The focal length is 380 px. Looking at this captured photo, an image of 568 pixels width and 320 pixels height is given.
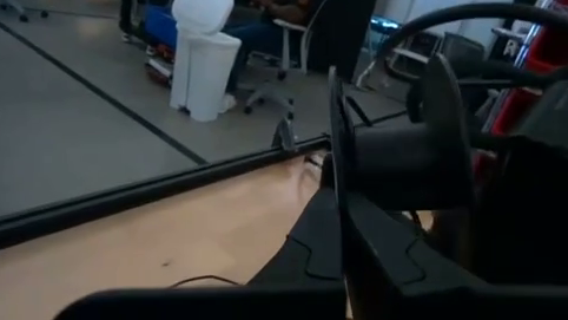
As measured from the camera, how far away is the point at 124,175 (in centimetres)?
185.6

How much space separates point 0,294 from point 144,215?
0.455ft

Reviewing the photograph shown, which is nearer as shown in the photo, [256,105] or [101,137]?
[101,137]

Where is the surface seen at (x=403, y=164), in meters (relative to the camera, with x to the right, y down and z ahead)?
(0.041, 0.002, 0.130)

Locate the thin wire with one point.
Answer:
[335, 129]

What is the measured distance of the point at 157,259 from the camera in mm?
364

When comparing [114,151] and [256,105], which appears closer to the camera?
[114,151]

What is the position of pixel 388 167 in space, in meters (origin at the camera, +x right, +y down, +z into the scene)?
(0.036, 0.002, 0.131)

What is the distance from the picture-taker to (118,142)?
2.124 m

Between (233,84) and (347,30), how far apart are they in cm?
187.2

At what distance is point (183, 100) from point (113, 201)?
2487mm

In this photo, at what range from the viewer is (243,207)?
476mm

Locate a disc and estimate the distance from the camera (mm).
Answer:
(441,121), 130 mm

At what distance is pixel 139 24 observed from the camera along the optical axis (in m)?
3.582

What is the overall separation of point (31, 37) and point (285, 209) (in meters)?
3.720

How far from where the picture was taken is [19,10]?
11.901ft

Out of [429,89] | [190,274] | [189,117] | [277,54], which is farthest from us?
[277,54]

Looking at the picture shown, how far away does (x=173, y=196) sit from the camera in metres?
0.458

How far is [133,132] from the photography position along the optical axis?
2270 millimetres
